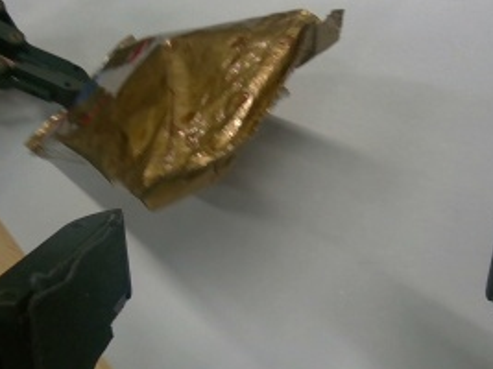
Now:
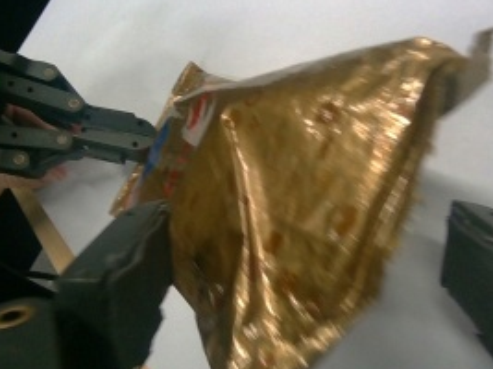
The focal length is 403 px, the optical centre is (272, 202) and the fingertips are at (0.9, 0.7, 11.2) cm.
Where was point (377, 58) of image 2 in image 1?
[276, 17]
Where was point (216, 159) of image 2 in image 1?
[154, 70]
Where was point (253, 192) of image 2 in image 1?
[179, 87]
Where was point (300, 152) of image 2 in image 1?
[216, 64]
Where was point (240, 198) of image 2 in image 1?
[169, 90]
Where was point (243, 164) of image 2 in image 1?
[174, 71]
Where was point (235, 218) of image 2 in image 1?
[163, 102]
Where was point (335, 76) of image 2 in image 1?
[247, 24]
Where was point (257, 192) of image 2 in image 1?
[182, 87]
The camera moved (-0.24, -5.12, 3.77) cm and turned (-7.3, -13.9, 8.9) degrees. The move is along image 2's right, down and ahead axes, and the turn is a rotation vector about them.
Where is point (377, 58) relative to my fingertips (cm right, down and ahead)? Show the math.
In image 1: (276, 17)
Lens distortion: small
With the camera's turn undone = (276, 17) rotated by (7.3, 13.9, -8.9) degrees = (343, -61)
Shift in y = -61 − 58 = -119 px
Pixels from centre = -61 − 202 = -263 px
Depth = (focal length × move down − pixels from centre × move ahead) ÷ shift = (403 × (-5.12) − (-263) × 3.77) ÷ (-119) = (-2063.36 − (-991.51)) ÷ (-119) = -1071.85 ÷ (-119) = 9.0 cm
Right of the camera = (x − centre x) × depth ÷ focal length = (377 − 272) × 9.0 ÷ 403 = 2.3 cm
Down from the camera = (y − centre y) × depth ÷ focal length = (58 − 202) × 9.0 ÷ 403 = -3.2 cm
Offset = (right, down, depth) − fingertips = (2.3, -3.2, 9.0) − (0.9, 0.7, 11.2) = (1.4, -3.9, -2.2) cm
Between the fingers? no
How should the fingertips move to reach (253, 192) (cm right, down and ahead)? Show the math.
In image 1: (179, 87)
Lens distortion: small
With the camera's turn undone = (179, 87) rotated by (7.3, 13.9, -8.9) degrees = (256, 42)
Shift in y = 42 − 192 = -150 px
Pixels from centre = 42 − 202 = -160 px
Depth = (focal length × move down − pixels from centre × move ahead) ÷ shift = (403 × (-5.12) − (-160) × 3.77) ÷ (-150) = (-2063.36 − (-603.2)) ÷ (-150) = -1460.16 ÷ (-150) = 9.7 cm
Right of the camera = (x − centre x) × depth ÷ focal length = (253 − 272) × 9.7 ÷ 403 = -0.5 cm
Down from the camera = (y − centre y) × depth ÷ focal length = (192 − 202) × 9.7 ÷ 403 = -0.2 cm
Offset = (right, down, depth) − fingertips = (-0.5, -0.2, 9.7) − (0.9, 0.7, 11.2) = (-1.4, -0.9, -1.5) cm
Between the fingers? maybe
